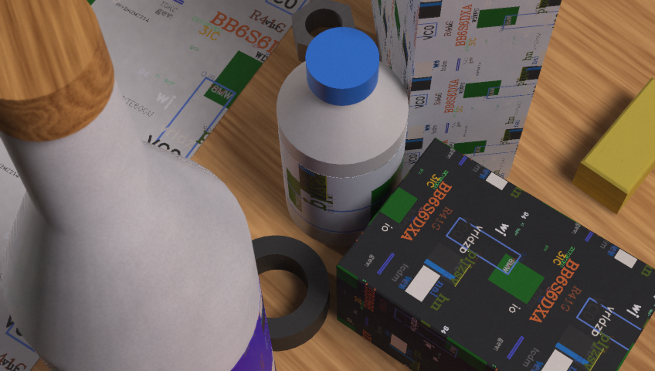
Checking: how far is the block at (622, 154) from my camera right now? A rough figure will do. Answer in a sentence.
The range from the camera to the block at (622, 154) is 518 millimetres.
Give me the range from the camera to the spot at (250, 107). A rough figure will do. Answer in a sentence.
The distance between the camera and the spot at (250, 107) comes out to 562 millimetres.
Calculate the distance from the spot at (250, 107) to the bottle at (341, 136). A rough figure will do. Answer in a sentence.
The estimated distance from the bottle at (341, 136) to the spot at (250, 107) is 131 millimetres.
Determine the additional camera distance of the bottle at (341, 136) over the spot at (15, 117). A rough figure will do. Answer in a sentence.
Along the optical axis, the bottle at (341, 136) lies beyond the spot at (15, 117) by 223 millimetres.
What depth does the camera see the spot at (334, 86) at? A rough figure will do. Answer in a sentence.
From the lens, the spot at (334, 86) is about 422 millimetres away.
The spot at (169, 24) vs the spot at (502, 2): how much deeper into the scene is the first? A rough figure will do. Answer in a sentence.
Along the optical axis, the spot at (169, 24) lies beyond the spot at (502, 2) by 182 millimetres.
